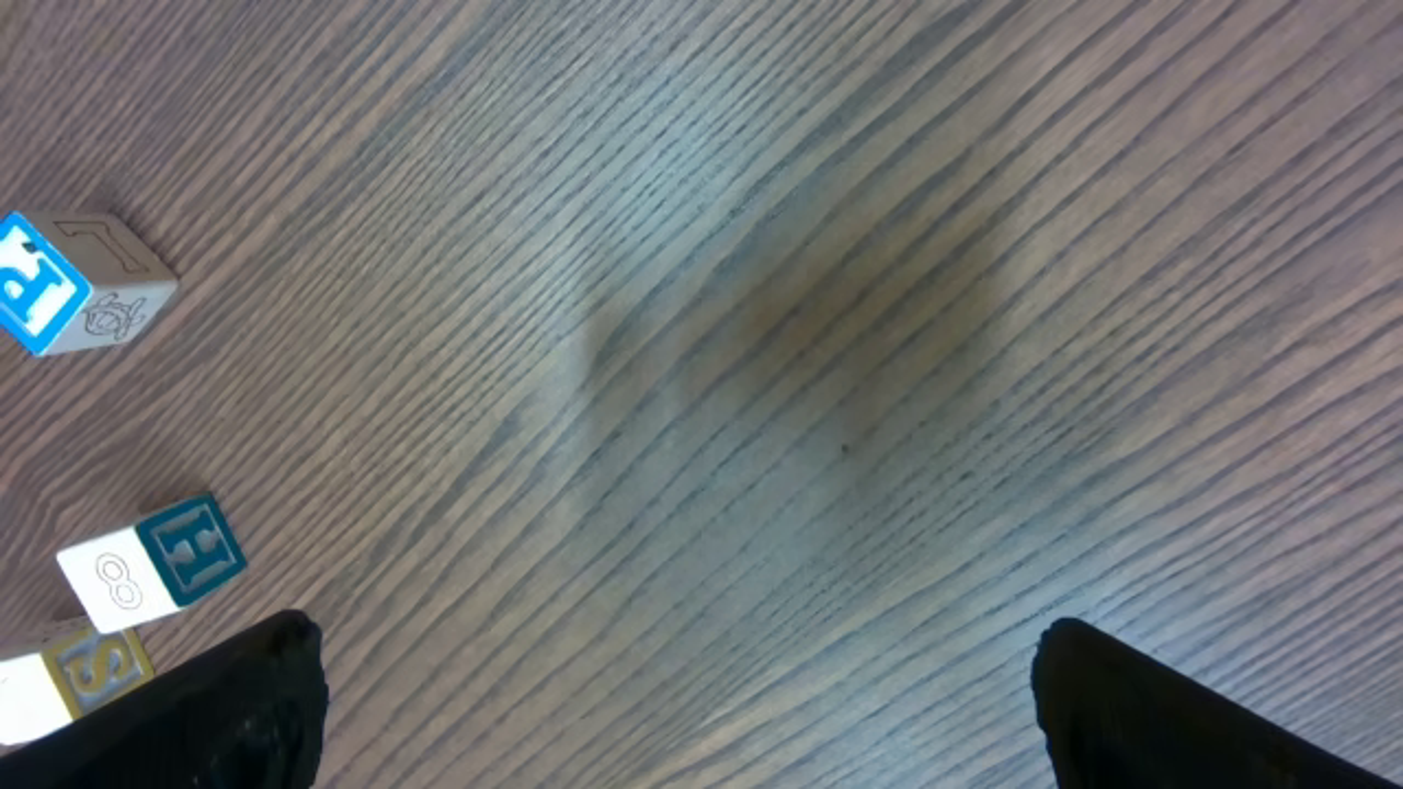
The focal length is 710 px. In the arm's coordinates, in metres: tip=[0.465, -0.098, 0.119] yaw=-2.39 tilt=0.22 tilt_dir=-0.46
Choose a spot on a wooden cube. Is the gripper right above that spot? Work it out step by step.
Wooden cube: at (71, 667)
Spot straight below the gripper: (730, 417)
Error right in the image ≈ -0.221 m
Error up in the image ≈ -0.088 m
Image right, in the arm's axes = (cos(yaw), sin(yaw)) = (cos(-2.39), sin(-2.39)) = (-0.731, -0.683)
Image up, in the arm's axes = (-sin(yaw), cos(yaw)) = (0.683, -0.731)
Move = error right · image right + error up · image up = -0.221 · (-0.731, -0.683) + (-0.088) · (0.683, -0.731) = (0.101, 0.215) m
Target = tip + move = (0.465, -0.098) + (0.101, 0.215) = (0.566, 0.117) m
Length of the move = √(0.101² + 0.215²) = 0.238 m
Lined up (within 0.02 m)? 0.238 ≥ 0.02, so no
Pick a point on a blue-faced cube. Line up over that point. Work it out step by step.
Blue-faced cube: at (84, 281)
Spot straight below the gripper: (730, 417)
Error right in the image ≈ -0.185 m
Error up in the image ≈ 0.042 m
Image right, in the arm's axes = (cos(yaw), sin(yaw)) = (cos(-2.39), sin(-2.39)) = (-0.731, -0.683)
Image up, in the arm's axes = (-sin(yaw), cos(yaw)) = (0.683, -0.731)
Move = error right · image right + error up · image up = -0.185 · (-0.731, -0.683) + 0.042 · (0.683, -0.731) = (0.164, 0.096) m
Target = tip + move = (0.465, -0.098) + (0.164, 0.096) = (0.629, -0.002) m
Length of the move = √(0.164² + 0.096²) = 0.190 m
Lined up to begin with (within 0.02 m)? 0.190 ≥ 0.02, so no
